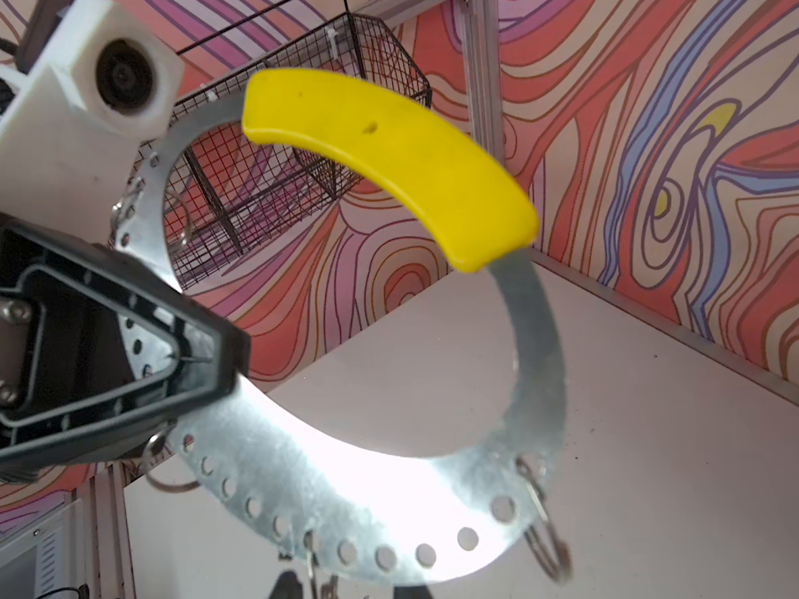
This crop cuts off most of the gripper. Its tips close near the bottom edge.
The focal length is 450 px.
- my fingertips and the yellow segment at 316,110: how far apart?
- 10.0 centimeters.
